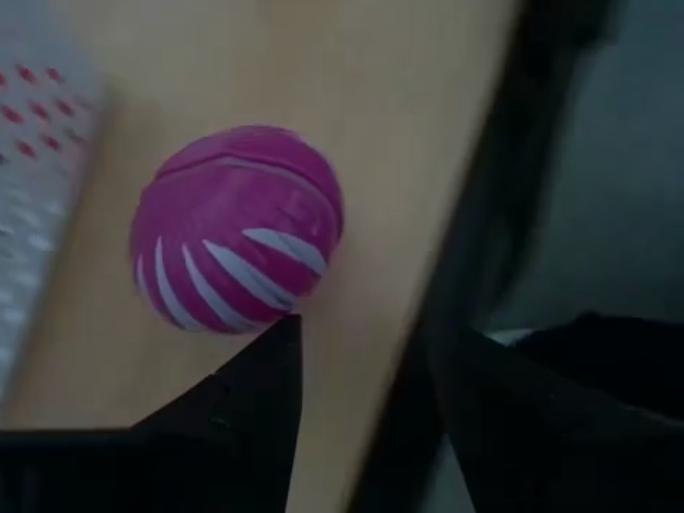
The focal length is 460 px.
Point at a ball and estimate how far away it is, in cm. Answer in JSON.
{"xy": [238, 223], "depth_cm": 9.9}
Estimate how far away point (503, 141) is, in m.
0.14
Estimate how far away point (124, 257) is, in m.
0.14
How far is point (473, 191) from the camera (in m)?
0.14
